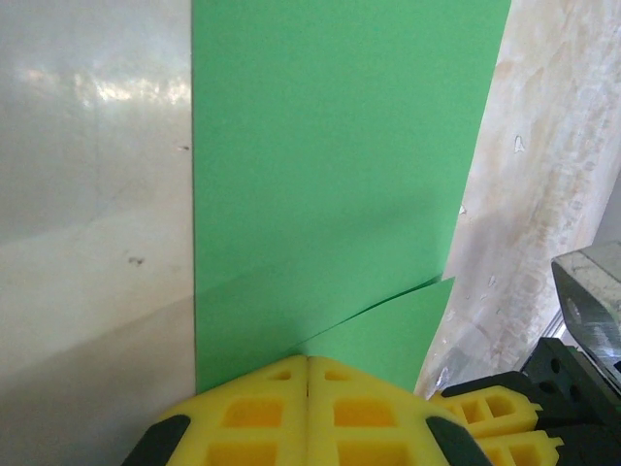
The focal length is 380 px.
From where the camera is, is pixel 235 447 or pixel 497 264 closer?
pixel 235 447

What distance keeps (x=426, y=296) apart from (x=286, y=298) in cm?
7.4

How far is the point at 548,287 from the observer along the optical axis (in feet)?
1.152

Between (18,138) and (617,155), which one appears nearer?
(18,138)

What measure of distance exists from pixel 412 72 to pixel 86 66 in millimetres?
71

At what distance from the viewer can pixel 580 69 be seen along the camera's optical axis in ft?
0.640

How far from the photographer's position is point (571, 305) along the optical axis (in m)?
0.145

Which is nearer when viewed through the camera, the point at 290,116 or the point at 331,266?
the point at 290,116

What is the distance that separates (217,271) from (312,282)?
2.7 centimetres

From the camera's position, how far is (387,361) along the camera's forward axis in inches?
5.13

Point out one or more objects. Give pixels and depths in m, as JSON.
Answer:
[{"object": "paper", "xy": [330, 175], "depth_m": 0.079}]

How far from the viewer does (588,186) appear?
0.335 metres

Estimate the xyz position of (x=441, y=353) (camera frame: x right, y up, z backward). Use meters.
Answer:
(0.063, -0.054, -0.174)

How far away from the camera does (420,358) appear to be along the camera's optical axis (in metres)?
0.153

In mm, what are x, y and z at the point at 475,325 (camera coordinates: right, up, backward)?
(92, -48, -204)

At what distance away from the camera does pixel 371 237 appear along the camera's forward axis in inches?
3.85

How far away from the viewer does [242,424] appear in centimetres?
7.2

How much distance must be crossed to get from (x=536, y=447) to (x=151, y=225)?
158 mm
